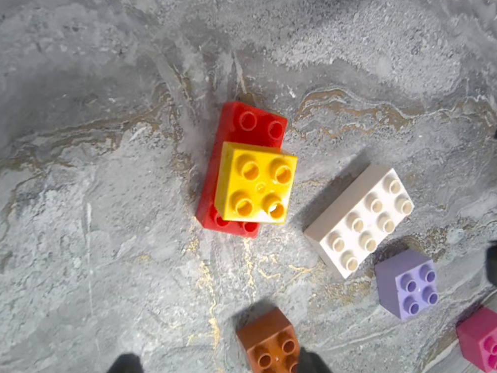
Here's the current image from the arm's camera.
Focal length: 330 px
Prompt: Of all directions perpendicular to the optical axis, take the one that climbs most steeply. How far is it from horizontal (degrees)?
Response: 24°.

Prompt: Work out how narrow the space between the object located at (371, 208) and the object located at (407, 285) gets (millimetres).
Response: 30 mm.

